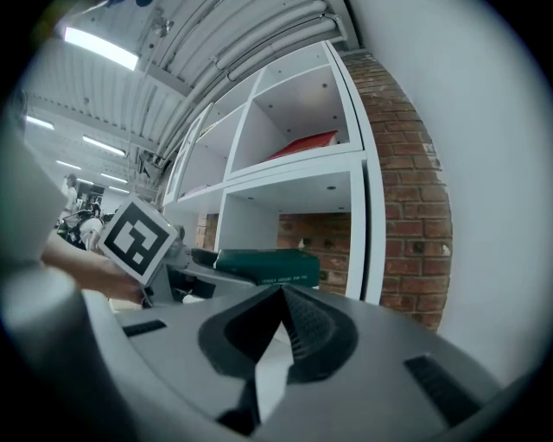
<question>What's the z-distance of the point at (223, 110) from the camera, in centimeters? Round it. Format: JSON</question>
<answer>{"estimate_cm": 64}</answer>
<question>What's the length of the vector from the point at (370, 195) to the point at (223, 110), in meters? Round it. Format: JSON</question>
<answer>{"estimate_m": 0.95}</answer>
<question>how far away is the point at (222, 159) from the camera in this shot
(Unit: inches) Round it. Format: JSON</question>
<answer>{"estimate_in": 27}</answer>
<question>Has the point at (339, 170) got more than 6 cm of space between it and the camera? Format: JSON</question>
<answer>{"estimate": true}</answer>
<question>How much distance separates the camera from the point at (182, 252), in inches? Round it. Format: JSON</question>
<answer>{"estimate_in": 6}</answer>
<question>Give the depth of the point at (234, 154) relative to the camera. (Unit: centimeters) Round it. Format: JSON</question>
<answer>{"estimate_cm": 29}</answer>
